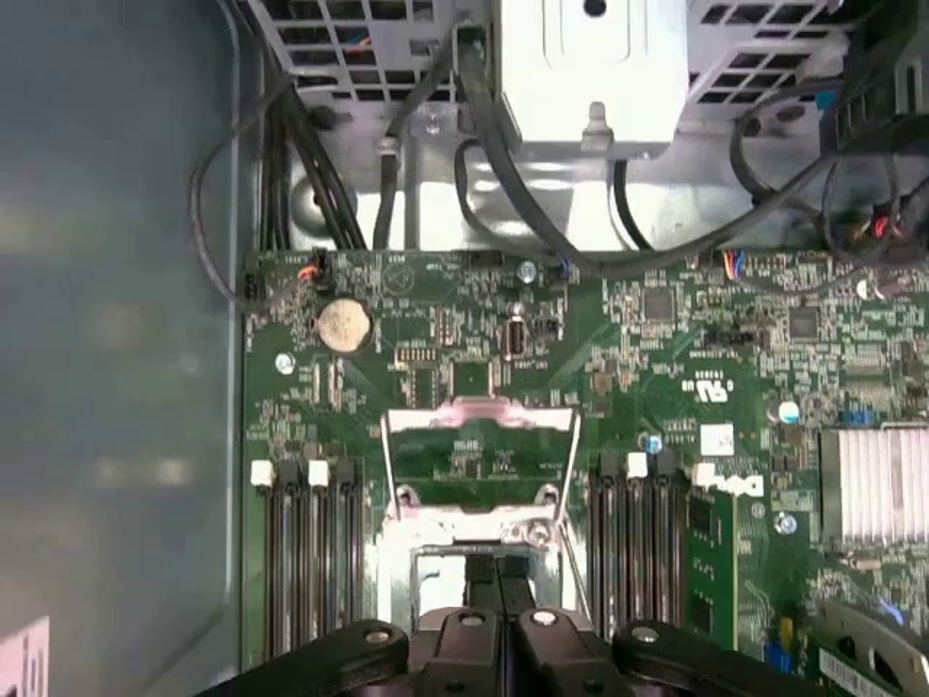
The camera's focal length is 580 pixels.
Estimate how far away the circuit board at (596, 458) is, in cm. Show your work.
Actual span ~ 22.5 cm
Opposite edges: (244, 458), (820, 458)
Span in the image = 820 - 244 = 576 px
Distance = focal length * actual span / span in the image = 580 * 22.5 / 576 = 22.7 cm
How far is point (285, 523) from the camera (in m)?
0.219
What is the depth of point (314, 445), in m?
0.222
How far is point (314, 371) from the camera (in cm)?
22.4
